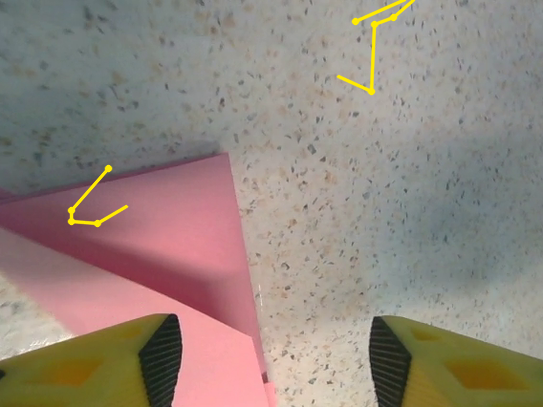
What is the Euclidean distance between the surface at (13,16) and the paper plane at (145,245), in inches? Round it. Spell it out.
Three inches.

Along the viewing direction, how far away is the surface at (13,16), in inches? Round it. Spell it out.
Four inches.

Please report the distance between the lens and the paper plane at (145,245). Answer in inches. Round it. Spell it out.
Five inches.

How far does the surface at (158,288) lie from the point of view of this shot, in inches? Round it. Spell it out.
Five inches.

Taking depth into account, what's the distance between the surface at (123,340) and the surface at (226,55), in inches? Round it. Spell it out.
Four inches.

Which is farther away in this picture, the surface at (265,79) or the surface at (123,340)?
The surface at (265,79).

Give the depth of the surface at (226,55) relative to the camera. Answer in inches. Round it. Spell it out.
Five inches.

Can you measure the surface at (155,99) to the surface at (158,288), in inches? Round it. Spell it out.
Three inches.

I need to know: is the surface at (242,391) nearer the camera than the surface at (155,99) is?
No.

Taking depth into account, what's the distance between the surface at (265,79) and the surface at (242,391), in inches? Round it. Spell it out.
Five inches.

